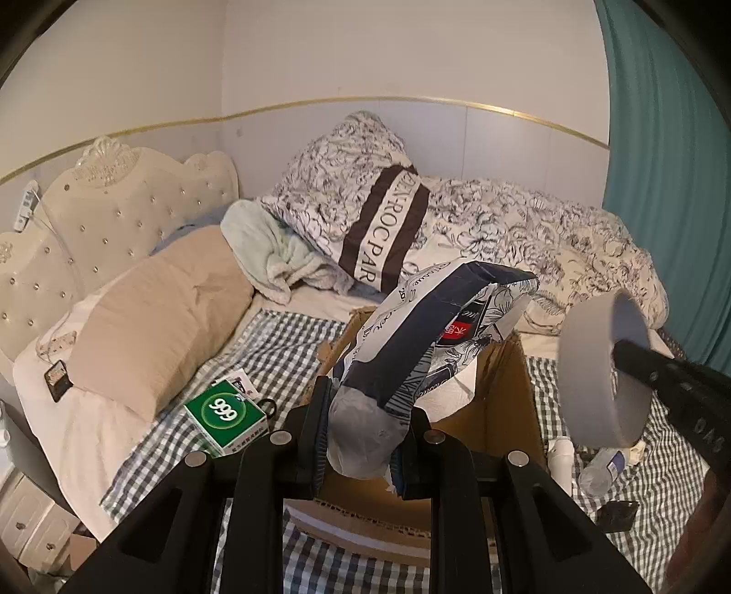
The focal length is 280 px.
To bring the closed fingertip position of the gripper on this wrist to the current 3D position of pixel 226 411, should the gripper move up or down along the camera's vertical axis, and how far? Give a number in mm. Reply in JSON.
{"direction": "down", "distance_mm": 89}

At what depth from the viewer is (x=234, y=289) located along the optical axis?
1.959 feet

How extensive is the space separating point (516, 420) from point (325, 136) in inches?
36.69

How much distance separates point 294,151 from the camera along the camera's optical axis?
1268mm

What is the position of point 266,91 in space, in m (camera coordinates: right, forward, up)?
(-0.473, 1.108, 1.191)

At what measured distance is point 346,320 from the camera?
62.1 cm

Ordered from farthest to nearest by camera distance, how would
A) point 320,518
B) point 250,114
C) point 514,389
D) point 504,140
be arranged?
1. point 250,114
2. point 504,140
3. point 514,389
4. point 320,518

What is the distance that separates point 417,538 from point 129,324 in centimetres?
52.9

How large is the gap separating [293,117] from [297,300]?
108.9 centimetres

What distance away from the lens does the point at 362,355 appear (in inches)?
3.68

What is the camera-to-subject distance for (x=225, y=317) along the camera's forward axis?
1.775 feet

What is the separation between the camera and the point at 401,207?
0.558 m

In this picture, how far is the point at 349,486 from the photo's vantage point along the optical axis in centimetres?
30.3

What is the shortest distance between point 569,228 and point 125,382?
44.13 inches

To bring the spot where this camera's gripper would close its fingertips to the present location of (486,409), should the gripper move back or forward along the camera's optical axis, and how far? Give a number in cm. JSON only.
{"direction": "forward", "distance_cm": 25.7}

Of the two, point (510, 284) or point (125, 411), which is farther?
point (125, 411)

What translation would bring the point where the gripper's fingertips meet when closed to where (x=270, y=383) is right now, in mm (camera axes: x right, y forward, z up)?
(-142, 324, -84)

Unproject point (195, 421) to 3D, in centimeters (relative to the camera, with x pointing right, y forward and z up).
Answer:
(-19.9, 29.5, -13.5)

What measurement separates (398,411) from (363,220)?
536 mm

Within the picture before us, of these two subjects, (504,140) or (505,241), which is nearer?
(505,241)

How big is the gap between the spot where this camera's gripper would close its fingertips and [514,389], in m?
0.260

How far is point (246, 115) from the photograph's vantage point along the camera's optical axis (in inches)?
47.67

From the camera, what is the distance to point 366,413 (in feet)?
0.264

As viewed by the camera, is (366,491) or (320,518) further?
(366,491)

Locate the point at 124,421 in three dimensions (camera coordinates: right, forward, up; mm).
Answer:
(-393, 334, -183)

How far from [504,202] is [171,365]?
839mm

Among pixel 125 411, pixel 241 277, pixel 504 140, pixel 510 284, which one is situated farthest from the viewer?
pixel 504 140
